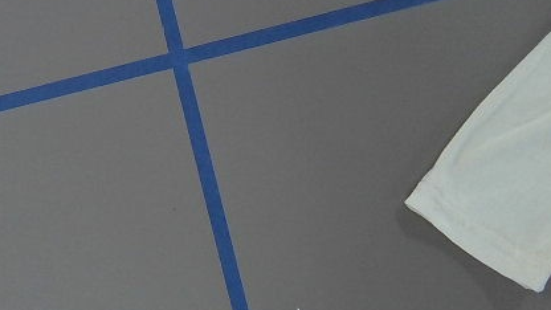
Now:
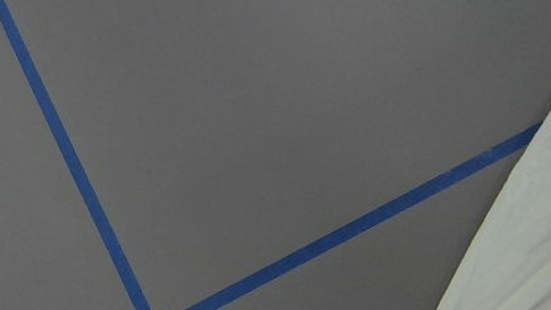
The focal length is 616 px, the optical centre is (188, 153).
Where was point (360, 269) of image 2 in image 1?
[416, 41]
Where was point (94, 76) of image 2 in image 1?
out of view
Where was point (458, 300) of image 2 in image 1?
[511, 93]
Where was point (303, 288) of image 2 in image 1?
[350, 46]
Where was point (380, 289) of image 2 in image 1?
[431, 66]
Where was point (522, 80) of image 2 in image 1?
out of view
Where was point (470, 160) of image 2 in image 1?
out of view
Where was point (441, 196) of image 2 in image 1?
out of view
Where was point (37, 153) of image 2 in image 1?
out of view
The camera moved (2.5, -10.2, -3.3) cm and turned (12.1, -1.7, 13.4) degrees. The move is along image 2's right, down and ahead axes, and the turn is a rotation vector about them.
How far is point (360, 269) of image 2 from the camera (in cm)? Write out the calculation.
Match in image 1: (416, 41)
Lens distortion: small
Without the rotation = (416, 41) rotated by (-12.1, 1.7, -13.4) degrees = (414, 120)
Parallax in y = 120 − 269 = -149 px
Pixels from centre = 120 − 153 = -33 px
Depth = (focal length × move down − pixels from centre × move ahead) / parallax = (616 × (-10.2) − (-33) × (-3.3)) / (-149) = (-6283.2 − 108.9) / (-149) = -6392.1 / (-149) = 42.9 cm
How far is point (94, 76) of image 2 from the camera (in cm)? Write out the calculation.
Match in image 1: out of view, so can't triangulate
Depth ≈ 47.8 cm
